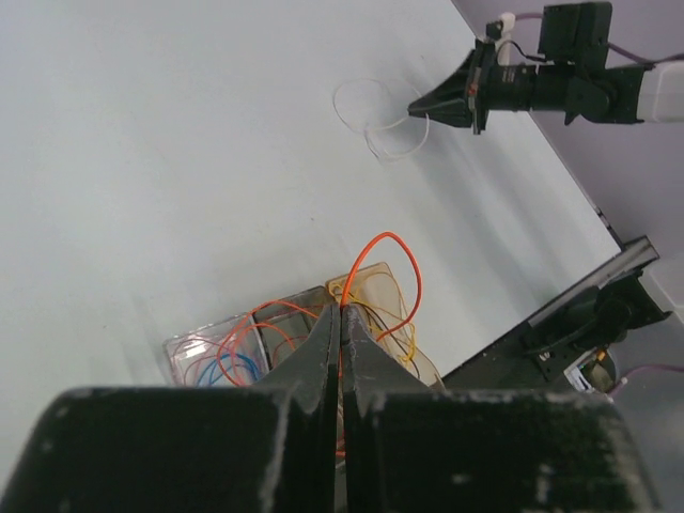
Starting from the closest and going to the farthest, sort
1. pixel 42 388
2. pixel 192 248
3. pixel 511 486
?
pixel 511 486 → pixel 42 388 → pixel 192 248

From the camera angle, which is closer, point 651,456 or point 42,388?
point 42,388

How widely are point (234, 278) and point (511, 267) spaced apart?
1.335 feet

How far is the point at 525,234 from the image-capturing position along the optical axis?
2.170ft

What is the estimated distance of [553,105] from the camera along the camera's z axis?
0.500 metres

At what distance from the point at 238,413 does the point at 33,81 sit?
572 mm

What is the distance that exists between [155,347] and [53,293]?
0.345ft

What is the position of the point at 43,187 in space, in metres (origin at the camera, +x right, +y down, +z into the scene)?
(-0.303, -0.071, 0.417)

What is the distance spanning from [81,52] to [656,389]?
3.038 feet

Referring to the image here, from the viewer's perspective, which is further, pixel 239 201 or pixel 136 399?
pixel 239 201

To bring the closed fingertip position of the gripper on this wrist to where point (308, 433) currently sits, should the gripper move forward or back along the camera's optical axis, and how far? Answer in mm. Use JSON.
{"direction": "back", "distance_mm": 103}

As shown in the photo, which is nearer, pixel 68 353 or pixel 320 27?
pixel 68 353

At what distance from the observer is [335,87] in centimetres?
61.9

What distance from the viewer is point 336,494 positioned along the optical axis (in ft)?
0.244

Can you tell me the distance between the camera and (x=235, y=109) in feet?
1.764

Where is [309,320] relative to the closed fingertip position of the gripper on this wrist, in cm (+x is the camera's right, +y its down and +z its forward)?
(-3.6, 5.1, 31.8)

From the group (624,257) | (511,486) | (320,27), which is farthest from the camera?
(624,257)

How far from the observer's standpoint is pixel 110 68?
49.2 centimetres

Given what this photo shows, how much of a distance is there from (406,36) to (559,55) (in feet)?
1.085

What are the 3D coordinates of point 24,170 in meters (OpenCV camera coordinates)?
(-0.322, -0.088, 0.416)

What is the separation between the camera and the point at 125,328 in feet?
1.306

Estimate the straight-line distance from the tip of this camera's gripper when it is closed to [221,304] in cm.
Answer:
31.9

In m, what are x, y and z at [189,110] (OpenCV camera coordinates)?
(-0.189, -0.182, 0.511)

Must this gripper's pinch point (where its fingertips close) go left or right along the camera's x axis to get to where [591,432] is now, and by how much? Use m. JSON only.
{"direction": "right", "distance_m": 0.021}

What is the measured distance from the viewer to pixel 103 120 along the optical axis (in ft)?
1.527

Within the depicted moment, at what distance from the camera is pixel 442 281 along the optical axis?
1.851 ft

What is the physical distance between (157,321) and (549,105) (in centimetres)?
50.9
